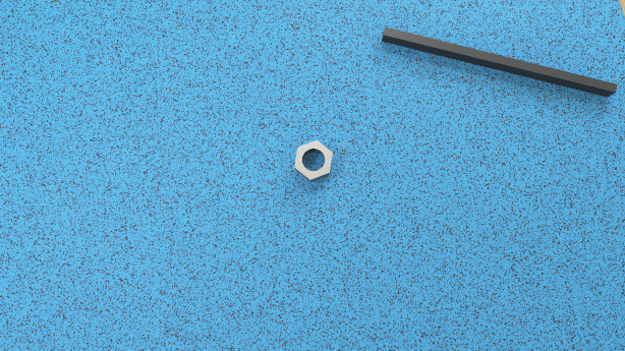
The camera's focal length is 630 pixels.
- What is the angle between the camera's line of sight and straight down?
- Approximately 9°
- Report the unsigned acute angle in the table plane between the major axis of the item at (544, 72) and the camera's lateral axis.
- Approximately 15°
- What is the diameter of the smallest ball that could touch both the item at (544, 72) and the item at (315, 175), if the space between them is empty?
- Approximately 118 millimetres
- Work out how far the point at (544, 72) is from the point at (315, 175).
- Approximately 232 millimetres
